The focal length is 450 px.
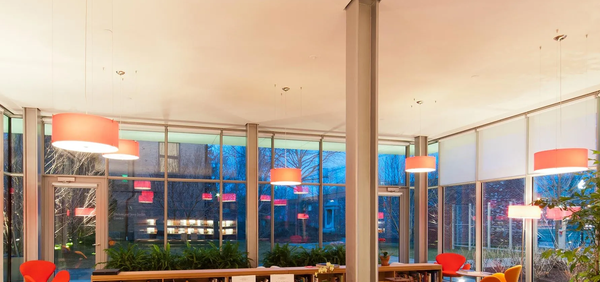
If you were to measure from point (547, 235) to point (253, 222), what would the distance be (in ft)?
18.8

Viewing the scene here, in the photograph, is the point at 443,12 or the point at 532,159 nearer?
the point at 443,12

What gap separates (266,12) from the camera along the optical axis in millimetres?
4457

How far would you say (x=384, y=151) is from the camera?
481 inches

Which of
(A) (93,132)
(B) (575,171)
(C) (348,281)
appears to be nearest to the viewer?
(A) (93,132)

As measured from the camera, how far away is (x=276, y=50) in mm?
5542

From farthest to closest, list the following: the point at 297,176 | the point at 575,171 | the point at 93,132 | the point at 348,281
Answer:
1. the point at 297,176
2. the point at 575,171
3. the point at 348,281
4. the point at 93,132

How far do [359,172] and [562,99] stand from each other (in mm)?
5615

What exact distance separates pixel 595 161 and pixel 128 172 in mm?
8279

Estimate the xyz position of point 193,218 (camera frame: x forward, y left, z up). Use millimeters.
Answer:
(9923, 2386, -1737)

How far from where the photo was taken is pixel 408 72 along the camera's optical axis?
6476mm

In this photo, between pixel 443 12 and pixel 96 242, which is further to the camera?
pixel 96 242

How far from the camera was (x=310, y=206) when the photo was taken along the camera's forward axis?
1103 centimetres

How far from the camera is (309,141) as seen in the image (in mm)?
11237

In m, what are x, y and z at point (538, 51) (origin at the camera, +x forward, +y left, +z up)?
(5.70, -2.87, 1.09)

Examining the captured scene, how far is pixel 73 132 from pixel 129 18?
1619mm

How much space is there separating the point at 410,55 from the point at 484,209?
5.62 meters

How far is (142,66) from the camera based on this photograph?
19.7 ft

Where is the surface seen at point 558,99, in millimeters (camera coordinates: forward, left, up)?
(8075, -4401, 712)

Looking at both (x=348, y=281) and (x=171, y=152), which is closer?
(x=348, y=281)

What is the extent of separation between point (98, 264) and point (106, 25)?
20.4 feet

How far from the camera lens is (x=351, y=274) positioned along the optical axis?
414 centimetres

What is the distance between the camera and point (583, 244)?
21.7 feet
